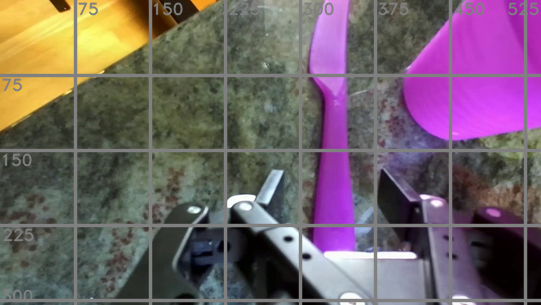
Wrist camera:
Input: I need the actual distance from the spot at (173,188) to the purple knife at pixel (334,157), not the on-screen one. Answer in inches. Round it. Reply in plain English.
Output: The distance is about 3 inches.
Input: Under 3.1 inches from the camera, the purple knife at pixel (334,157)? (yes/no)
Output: No
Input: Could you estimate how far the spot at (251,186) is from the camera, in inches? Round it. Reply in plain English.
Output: About 7 inches from the camera.
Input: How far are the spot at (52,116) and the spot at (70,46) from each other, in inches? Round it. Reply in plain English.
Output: Estimated: 45 inches.
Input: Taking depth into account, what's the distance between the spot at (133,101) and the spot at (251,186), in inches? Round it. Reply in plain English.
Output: Somewhere around 3 inches.
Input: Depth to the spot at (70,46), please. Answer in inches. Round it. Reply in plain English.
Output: Depth: 42 inches.
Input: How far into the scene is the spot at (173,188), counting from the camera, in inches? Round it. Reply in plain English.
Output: Looks like 6 inches.
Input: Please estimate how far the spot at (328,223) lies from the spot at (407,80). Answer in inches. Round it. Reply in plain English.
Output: Approximately 4 inches.
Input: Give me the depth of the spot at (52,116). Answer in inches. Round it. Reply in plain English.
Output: Depth: 6 inches.
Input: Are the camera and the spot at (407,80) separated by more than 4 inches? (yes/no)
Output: Yes
